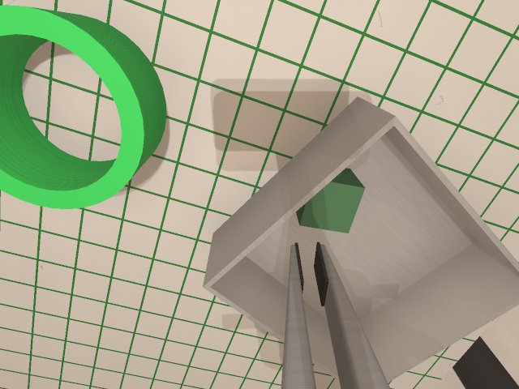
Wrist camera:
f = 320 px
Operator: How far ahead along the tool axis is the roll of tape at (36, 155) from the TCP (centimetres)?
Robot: 7 centimetres
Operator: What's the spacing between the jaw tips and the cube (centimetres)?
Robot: 5 centimetres
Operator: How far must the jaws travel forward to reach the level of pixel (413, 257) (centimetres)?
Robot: 7 centimetres
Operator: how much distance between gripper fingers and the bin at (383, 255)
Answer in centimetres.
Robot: 13 centimetres
